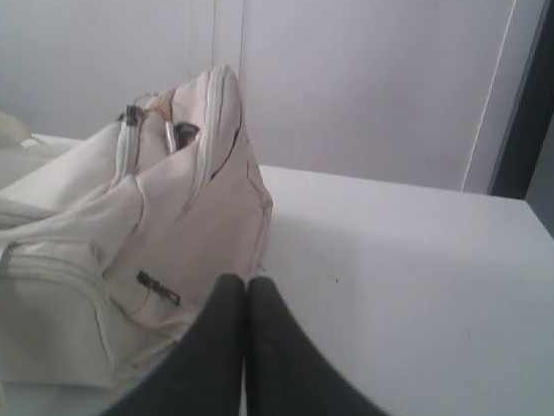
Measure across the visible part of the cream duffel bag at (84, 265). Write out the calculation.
Real size ≈ 17.1 cm
Endpoints: (44, 165), (128, 376)
Size in the image = sqrt((128 - 44)^2 + (376 - 165)^2) = 227 px
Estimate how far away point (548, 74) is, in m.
0.95
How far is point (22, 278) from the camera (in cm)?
26.3
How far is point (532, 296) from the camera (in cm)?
51.0
